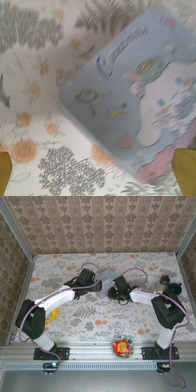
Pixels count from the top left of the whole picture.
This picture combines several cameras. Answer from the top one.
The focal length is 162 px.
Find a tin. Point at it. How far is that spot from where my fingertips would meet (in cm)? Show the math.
Where the fingertips would meet: at (91, 158), depth ~ 9.4 cm
Tin: at (149, 91), depth ~ 16.4 cm
Ahead = object depth - fingertip depth = 16.4 - 9.4 = 7.0 cm
Right of the fingertips ~ 6.0 cm
Down from the fingertips ~ -4.3 cm
Total distance = sqrt(ahead**2 + right**2 + down**2) = sqrt(7.0**2 + 6.0**2 + (-4.3)**2) = 10.2 cm
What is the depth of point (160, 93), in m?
0.17
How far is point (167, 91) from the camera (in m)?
0.17
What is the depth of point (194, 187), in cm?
7.6
